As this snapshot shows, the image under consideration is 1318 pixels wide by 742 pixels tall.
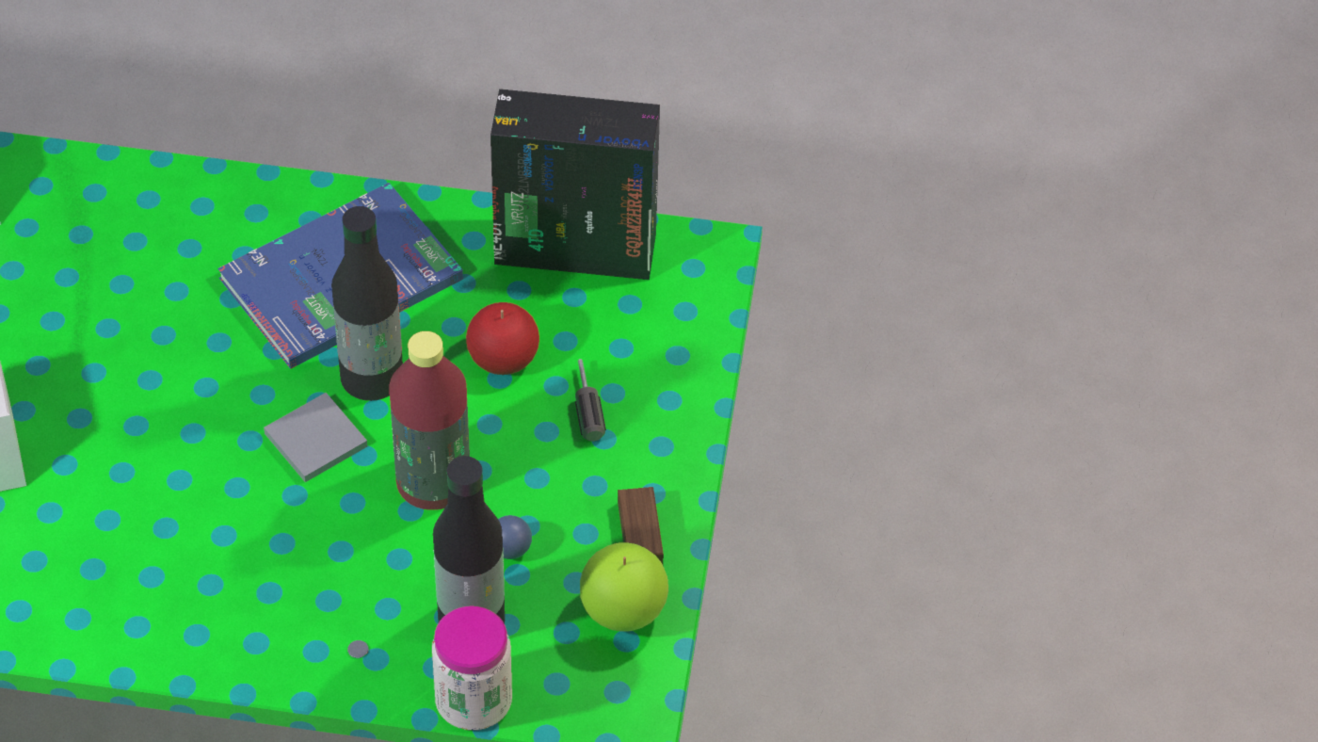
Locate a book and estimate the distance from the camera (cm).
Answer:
(309, 264), 315.0 cm

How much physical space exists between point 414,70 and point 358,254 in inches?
55.21

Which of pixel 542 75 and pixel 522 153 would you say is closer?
pixel 522 153

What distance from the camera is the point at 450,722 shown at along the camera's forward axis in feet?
9.359

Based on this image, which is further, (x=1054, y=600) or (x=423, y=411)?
(x=1054, y=600)

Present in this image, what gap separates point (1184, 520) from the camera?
3883 mm

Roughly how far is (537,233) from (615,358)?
14.3 cm

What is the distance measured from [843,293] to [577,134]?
3.632 feet

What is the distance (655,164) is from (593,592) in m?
0.440

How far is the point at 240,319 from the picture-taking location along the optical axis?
312.7cm

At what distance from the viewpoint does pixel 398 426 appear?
9.561 feet

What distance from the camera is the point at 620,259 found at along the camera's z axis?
3145 mm

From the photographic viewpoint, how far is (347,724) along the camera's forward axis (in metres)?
2.869

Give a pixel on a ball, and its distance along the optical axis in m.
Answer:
(515, 537), 2.938 m

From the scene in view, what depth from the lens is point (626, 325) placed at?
3133 mm

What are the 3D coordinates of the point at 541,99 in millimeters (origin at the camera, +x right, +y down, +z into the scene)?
(-109, -254, 3049)

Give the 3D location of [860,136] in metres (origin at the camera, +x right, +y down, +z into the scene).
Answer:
(0.262, -0.305, 4.240)

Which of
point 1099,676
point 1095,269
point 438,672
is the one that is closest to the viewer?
point 438,672

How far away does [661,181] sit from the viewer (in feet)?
13.734
